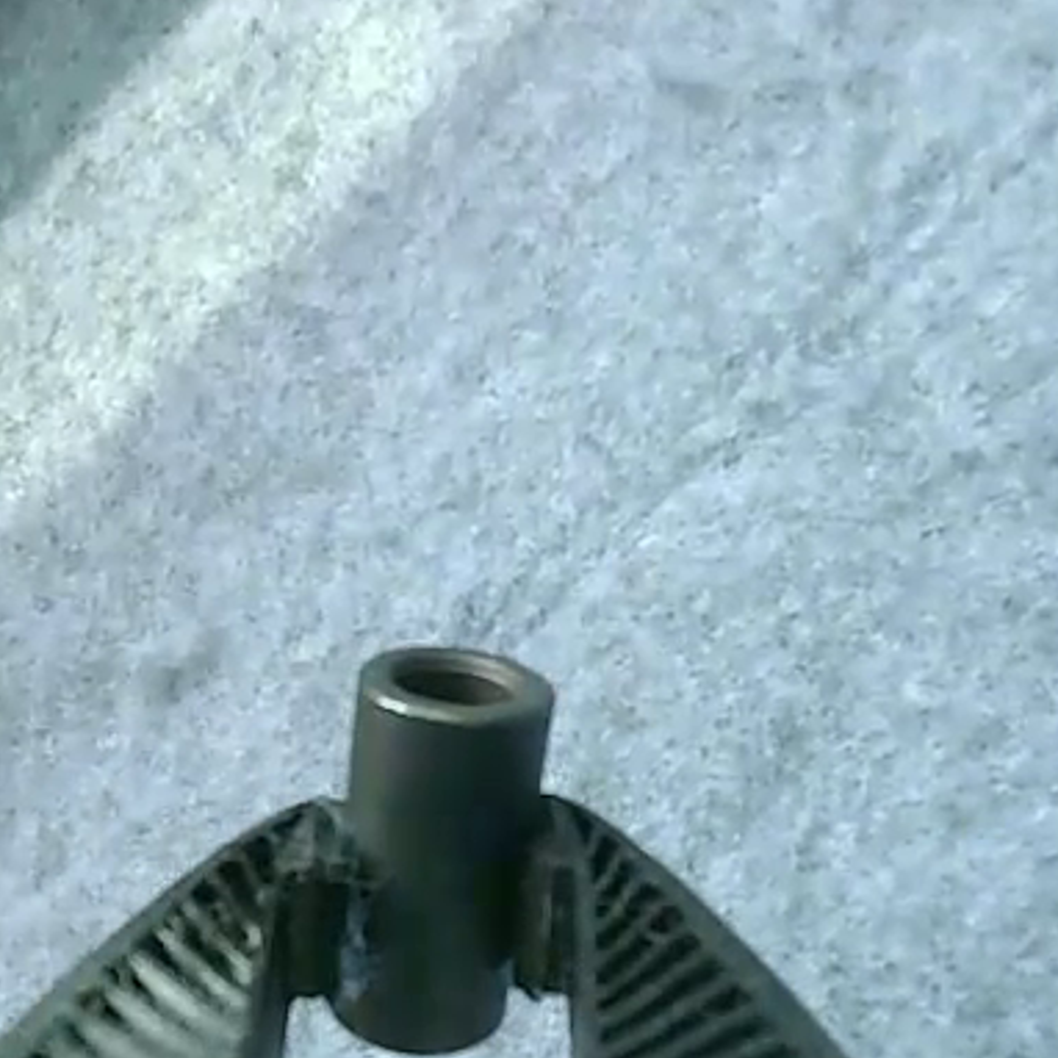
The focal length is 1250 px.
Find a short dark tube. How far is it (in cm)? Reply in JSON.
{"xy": [447, 810], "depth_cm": 10.4}
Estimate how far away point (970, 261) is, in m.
0.177
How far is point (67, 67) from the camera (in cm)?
25.9
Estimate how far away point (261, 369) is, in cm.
22.0
